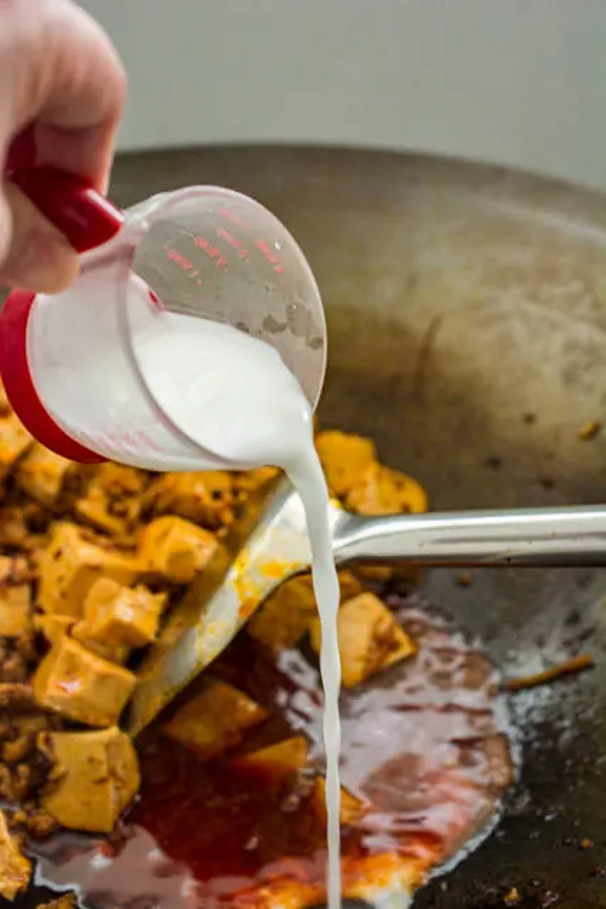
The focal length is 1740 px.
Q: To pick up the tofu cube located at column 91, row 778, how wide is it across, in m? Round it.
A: 0.02 m
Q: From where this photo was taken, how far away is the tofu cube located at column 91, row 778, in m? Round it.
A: 0.35 m
